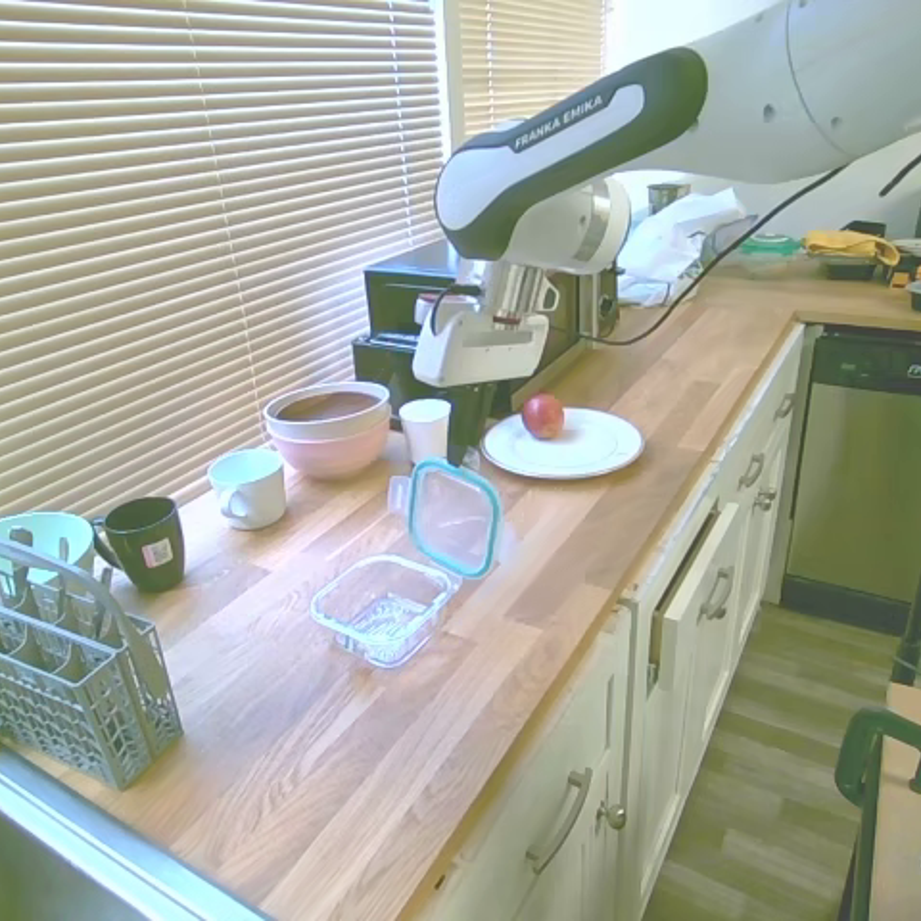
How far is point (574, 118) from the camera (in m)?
0.524
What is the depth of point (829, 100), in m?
0.431
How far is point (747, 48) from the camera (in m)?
0.457
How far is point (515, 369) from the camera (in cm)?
82.8
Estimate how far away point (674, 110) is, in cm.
47.2
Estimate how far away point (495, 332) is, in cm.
77.5
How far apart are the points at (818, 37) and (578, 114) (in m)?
0.155
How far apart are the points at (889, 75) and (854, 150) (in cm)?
5.5
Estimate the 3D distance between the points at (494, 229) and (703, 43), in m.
0.192
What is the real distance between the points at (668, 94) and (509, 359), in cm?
36.8
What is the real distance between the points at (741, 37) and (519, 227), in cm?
20.2
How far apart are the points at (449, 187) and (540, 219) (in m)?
0.078
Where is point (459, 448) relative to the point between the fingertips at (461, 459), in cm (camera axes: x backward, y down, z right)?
1.4, -1.3, -0.2
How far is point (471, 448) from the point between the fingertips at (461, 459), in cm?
2.1
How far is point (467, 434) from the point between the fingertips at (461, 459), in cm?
3.8
